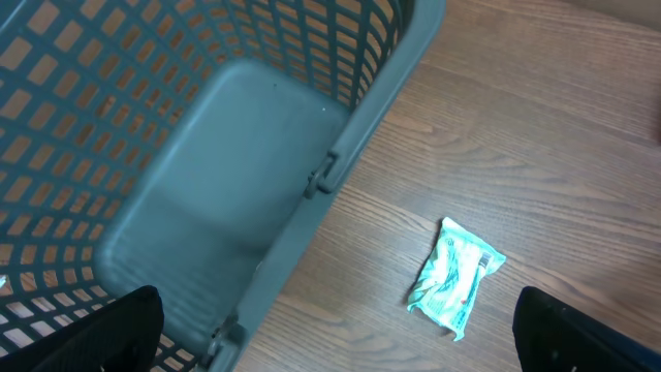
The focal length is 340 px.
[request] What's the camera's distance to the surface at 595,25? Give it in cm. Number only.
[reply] 47.6
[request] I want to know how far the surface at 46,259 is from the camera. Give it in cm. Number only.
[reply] 36.8
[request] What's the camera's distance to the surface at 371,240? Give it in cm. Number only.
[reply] 44.5
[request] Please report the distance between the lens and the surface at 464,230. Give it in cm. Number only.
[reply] 42.5
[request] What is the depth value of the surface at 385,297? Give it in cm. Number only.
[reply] 43.0
